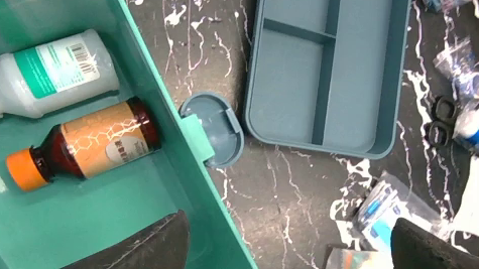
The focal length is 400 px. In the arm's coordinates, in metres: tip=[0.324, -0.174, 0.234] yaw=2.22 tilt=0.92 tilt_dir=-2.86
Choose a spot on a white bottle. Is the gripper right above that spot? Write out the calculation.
White bottle: at (48, 75)
Going straight down, the gripper lands at: (223, 199)
Gap right in the picture ≈ -0.098 m
Gap up in the picture ≈ 0.081 m
Picture right, in the arm's axes = (cos(yaw), sin(yaw)) = (cos(2.22), sin(2.22)) = (-0.605, 0.797)
Picture up, in the arm's axes = (-sin(yaw), cos(yaw)) = (-0.797, -0.605)
Move = gap right × picture right + gap up × picture up = -0.098 × (-0.605, 0.797) + 0.081 × (-0.797, -0.605) = (-0.005, -0.127) m
New position = tip + move = (0.324, -0.174) + (-0.005, -0.127) = (0.319, -0.301) m
Length of the move = √((-0.005)² + (-0.127)²) = 0.127 m
Lined up (within 0.02 m)? 0.127 ≥ 0.02, so no
